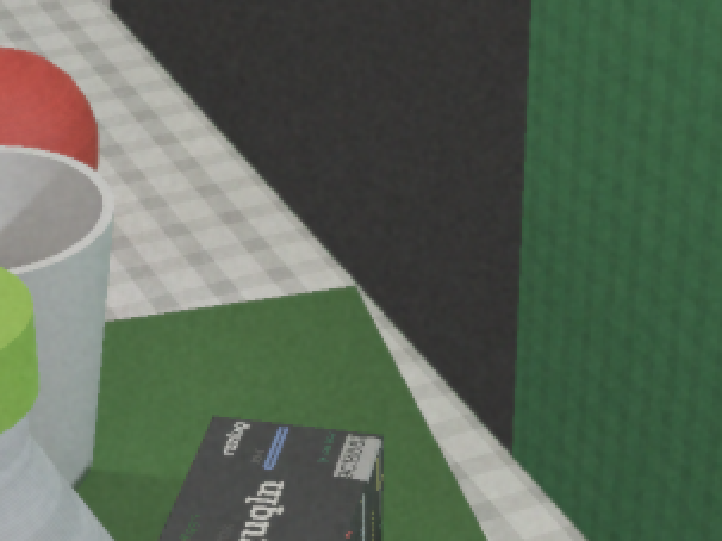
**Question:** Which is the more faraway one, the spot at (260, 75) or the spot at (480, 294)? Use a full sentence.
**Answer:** Given the spot at (260, 75) and the spot at (480, 294), the farther one from the lens is the spot at (260, 75).

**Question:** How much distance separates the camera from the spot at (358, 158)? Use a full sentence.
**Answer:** Looking through the camera, the spot at (358, 158) is about 2293 millimeters away.

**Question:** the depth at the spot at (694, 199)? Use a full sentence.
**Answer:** Relative to the camera, the spot at (694, 199) sits at a depth of 1130 millimeters.

